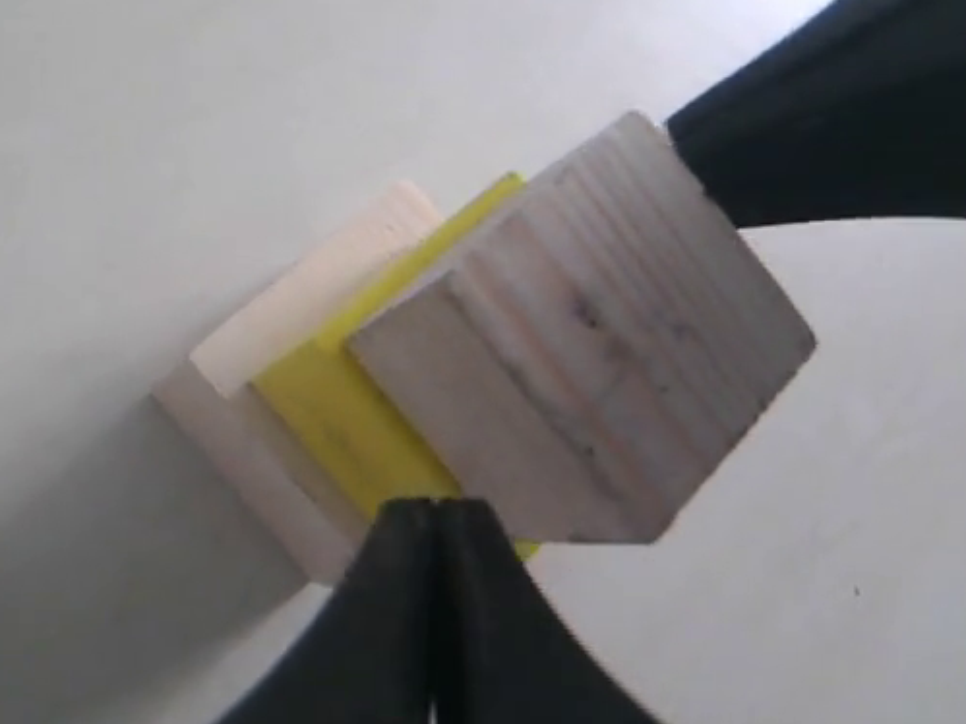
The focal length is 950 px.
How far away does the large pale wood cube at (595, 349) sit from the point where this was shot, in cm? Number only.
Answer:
14.2
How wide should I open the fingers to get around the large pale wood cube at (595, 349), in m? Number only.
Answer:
0.065
